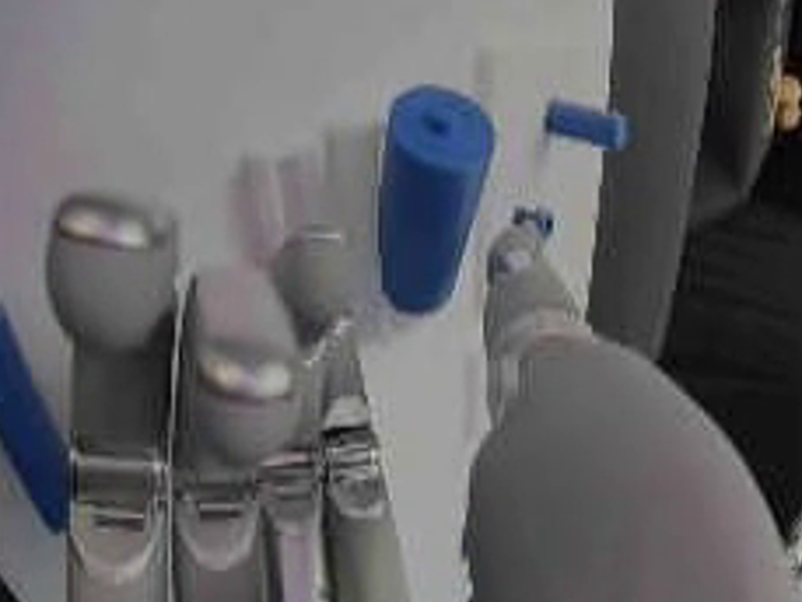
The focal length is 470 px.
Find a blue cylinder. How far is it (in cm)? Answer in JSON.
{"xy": [439, 148], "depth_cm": 13.8}
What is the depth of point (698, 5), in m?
0.450
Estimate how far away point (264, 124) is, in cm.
13.5
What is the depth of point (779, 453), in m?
1.213
